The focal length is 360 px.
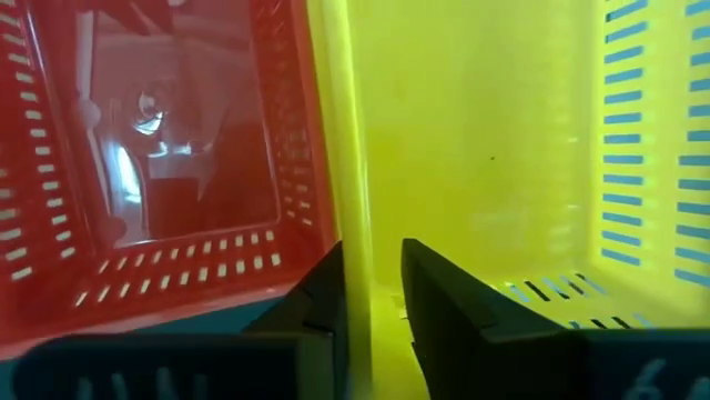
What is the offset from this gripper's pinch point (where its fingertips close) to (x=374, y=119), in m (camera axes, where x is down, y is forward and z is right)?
(-0.059, 0.076, 0.002)

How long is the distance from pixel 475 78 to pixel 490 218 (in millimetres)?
79

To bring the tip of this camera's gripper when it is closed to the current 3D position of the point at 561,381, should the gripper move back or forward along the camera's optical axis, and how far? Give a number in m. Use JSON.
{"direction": "back", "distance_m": 0.070}

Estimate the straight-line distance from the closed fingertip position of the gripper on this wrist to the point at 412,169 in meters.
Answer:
0.09

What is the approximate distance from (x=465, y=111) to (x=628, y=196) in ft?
0.35

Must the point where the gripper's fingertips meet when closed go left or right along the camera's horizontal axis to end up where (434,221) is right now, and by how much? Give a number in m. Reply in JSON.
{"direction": "right", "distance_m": 0.036}

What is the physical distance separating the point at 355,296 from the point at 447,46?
0.524 feet

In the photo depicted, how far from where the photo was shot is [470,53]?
0.19 meters

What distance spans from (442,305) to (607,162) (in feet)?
0.66

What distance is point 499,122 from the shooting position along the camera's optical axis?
7.97 inches

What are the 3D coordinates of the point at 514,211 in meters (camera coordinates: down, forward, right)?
(0.007, 0.212, 0.097)

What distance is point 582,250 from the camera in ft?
0.73

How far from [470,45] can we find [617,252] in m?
0.15

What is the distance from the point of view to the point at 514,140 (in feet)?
0.68

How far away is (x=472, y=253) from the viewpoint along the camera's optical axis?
20.7 cm

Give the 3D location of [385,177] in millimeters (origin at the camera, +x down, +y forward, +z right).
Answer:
(-12, 190, 18)

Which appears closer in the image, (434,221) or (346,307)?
(346,307)

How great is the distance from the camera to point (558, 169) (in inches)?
8.48

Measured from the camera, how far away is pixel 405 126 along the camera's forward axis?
0.625ft

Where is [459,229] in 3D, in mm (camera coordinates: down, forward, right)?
(17, 204, 62)

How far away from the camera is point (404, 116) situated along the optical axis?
0.19 meters

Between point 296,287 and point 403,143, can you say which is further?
point 403,143

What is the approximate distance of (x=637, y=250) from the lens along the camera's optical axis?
0.669 ft

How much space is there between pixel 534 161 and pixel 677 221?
0.08m
